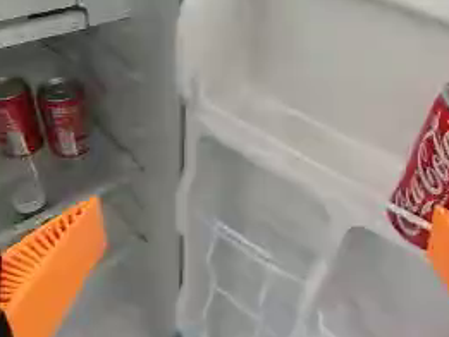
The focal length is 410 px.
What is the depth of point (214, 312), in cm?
49.4
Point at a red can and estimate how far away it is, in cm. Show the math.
Location: (7, 97)
Endpoints: (0, 77), (26, 156)
Size in the image = sqrt((26 - 0)**2 + (156 - 77)**2) = 83 px
Actual size ~ 11.1 cm
Distance from the camera = focal length * actual size / size in the image = 410 * 11.1 / 83 = 54.8 cm
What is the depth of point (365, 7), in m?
0.28
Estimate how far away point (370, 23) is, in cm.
28.1
